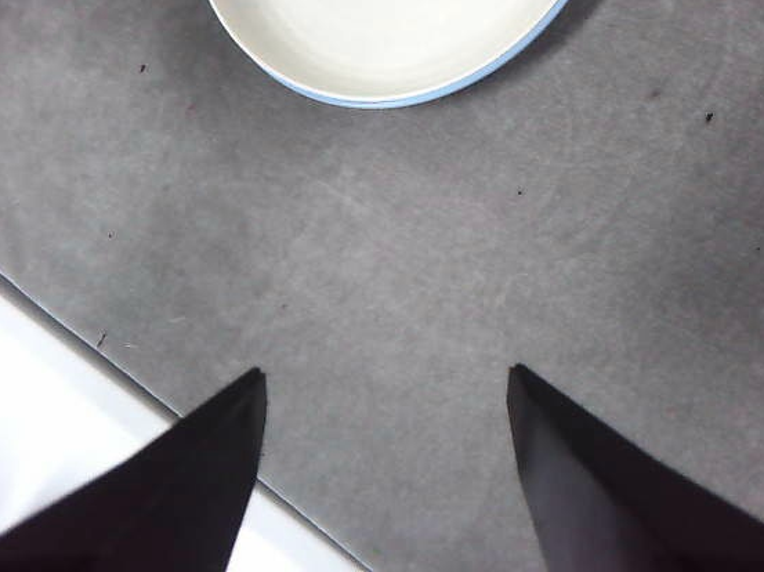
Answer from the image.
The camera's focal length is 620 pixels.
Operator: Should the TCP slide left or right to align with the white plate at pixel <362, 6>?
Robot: Left.
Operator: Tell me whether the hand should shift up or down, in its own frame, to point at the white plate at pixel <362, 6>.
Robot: Up.
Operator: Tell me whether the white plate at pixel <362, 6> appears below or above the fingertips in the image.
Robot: Above.
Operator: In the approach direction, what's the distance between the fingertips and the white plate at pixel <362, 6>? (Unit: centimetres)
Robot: 23.5 centimetres.
